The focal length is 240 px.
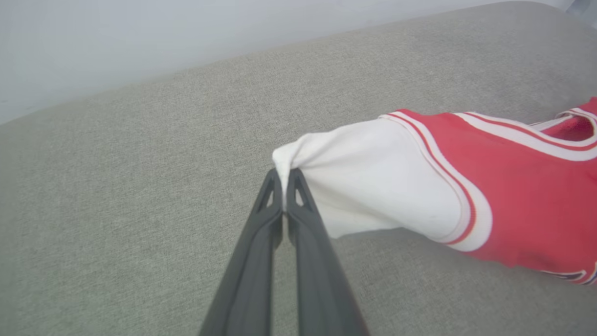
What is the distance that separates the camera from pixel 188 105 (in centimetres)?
27.6

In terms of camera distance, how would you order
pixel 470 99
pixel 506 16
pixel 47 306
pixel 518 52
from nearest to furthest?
pixel 47 306 < pixel 470 99 < pixel 518 52 < pixel 506 16

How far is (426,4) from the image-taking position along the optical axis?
0.559 m

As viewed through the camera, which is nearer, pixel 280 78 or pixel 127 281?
pixel 127 281

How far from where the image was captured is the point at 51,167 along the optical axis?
9.28 inches

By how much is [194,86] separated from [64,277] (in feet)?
0.749

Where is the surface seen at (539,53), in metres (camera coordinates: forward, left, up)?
(0.322, -0.348, 0.164)

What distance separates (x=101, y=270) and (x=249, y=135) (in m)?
0.166

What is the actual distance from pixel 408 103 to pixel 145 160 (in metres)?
0.283

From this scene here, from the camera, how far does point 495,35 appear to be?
0.347 m

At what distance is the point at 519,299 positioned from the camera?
6.89 inches

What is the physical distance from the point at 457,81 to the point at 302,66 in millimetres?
191

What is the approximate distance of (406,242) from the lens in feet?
0.627

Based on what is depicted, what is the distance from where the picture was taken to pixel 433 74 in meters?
0.291

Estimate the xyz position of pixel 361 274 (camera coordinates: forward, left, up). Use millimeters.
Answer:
(180, -46, -79)

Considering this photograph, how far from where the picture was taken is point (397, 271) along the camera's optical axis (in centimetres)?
18.2

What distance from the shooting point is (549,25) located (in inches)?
14.87

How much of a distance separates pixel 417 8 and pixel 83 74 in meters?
0.736

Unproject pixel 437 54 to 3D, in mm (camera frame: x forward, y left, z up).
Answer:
(316, -188, 154)

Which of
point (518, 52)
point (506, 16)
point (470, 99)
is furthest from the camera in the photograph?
point (506, 16)

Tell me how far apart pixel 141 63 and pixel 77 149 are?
269mm

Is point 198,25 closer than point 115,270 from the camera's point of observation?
No

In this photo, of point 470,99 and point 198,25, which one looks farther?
point 198,25
